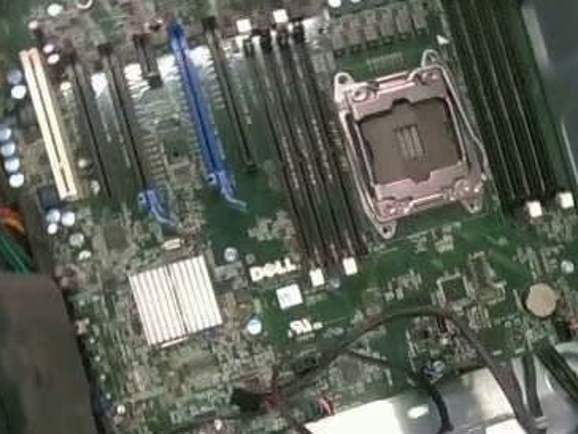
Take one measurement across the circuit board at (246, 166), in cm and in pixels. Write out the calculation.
Real size ≈ 31.2 cm
Edges: (35, 237), (534, 71)
Size in the image = sqrt((534 - 35)^2 + (237 - 71)^2) = 526 px
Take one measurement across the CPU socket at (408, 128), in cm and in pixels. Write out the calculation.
Real size ≈ 8.4 cm
Edges: (394, 75), (430, 208)
Size in the image = sqrt((430 - 394)^2 + (208 - 75)^2) = 138 px
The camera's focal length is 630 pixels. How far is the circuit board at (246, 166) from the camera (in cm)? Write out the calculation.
Distance = focal length * real size / size in the image = 630 * 31.2 / 526 = 37.4 cm
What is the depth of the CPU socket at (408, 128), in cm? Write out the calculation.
Distance = focal length * real size / size in the image = 630 * 8.4 / 138 = 38.3 cm
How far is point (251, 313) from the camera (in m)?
0.369
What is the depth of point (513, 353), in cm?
38.4
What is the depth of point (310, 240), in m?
0.372
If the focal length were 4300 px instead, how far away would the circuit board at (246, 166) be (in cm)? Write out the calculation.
Distance = focal length * real size / size in the image = 4300 * 31.2 / 526 = 255.1 cm
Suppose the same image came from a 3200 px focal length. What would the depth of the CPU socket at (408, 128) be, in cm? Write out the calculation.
Distance = focal length * real size / size in the image = 3200 * 8.4 / 138 = 194.8 cm
